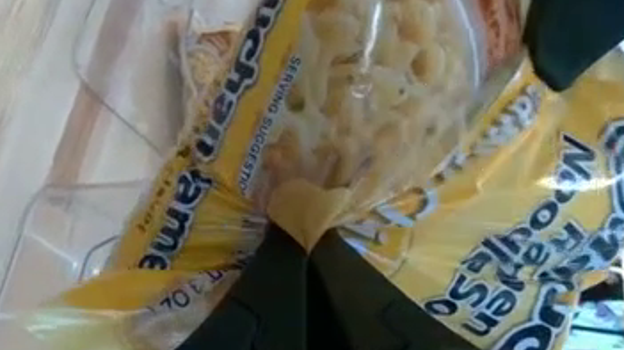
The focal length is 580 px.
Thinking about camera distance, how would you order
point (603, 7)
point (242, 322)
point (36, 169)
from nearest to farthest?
1. point (242, 322)
2. point (603, 7)
3. point (36, 169)

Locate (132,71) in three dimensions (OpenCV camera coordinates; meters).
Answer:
(-0.154, -0.088, 0.470)

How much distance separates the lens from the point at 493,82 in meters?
0.136

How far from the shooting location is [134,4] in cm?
46.6

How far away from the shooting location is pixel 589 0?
0.474ft

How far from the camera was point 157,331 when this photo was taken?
0.362ft

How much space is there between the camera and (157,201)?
11.4 cm

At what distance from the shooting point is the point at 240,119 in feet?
0.366

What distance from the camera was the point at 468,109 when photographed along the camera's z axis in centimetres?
13.1

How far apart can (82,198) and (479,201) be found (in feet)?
1.167

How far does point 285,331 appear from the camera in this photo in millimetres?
66

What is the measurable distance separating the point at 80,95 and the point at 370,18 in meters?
0.353

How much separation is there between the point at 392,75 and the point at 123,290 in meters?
0.069

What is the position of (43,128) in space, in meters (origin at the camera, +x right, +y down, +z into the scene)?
(-0.188, -0.032, 0.378)

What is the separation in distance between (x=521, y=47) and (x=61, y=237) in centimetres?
35.6

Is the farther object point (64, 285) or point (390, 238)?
point (64, 285)

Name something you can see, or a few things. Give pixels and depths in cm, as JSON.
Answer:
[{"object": "crinkled packet", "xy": [388, 27], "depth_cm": 11.6}]

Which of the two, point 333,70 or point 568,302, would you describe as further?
point 568,302
